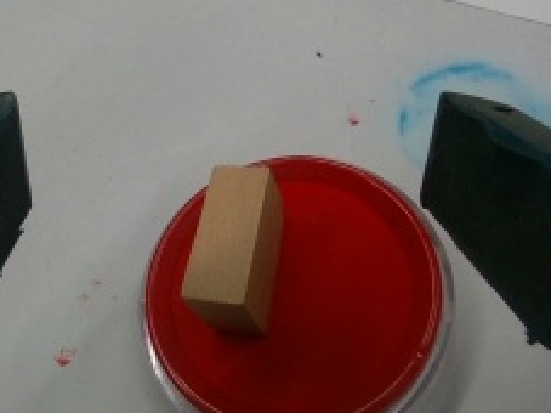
* **the small light wooden block at pixel (231, 261) distance from lens (millimetres):** 118
* **approx. length of the small light wooden block at pixel (231, 261) (millimetres):** 39
